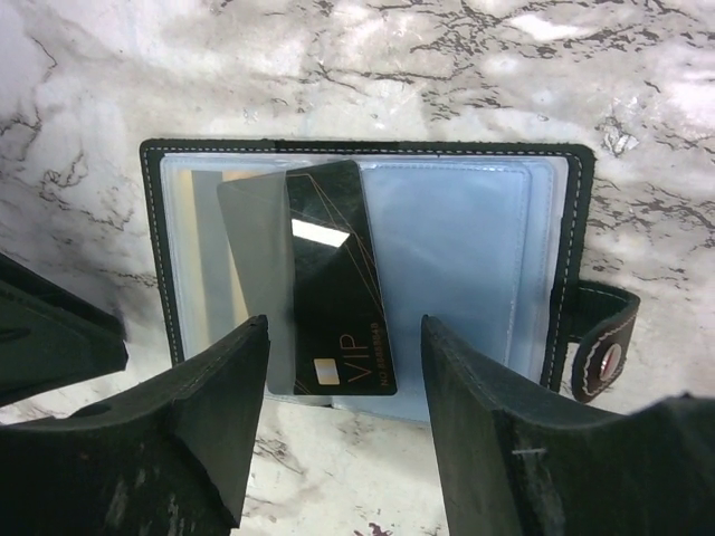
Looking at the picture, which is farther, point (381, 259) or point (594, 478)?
point (381, 259)

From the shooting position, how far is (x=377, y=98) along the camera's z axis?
141 millimetres

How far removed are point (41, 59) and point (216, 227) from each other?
0.334 feet

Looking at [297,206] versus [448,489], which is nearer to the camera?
[448,489]

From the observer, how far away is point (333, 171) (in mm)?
143

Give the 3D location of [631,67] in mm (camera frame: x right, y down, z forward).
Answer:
(75, -56, 119)

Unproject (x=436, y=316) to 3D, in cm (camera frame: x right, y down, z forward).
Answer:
(2.6, 1.6, 15.2)

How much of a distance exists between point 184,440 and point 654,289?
13.6 cm

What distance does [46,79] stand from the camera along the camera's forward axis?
6.98 inches

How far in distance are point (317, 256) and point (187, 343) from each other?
0.257 ft

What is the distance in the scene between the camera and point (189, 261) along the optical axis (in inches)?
6.84

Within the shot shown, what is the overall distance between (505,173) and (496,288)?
37 mm

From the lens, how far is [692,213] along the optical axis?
0.12 metres

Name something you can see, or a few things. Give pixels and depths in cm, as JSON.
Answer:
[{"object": "dark credit card", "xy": [334, 290], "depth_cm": 15.5}, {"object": "card holder", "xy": [458, 241], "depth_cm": 14.3}]

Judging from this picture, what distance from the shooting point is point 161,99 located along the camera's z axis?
16.4 cm

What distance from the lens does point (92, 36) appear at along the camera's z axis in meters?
0.17

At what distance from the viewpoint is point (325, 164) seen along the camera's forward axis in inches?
5.66

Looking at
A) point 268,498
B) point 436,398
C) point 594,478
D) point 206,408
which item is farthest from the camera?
point 268,498
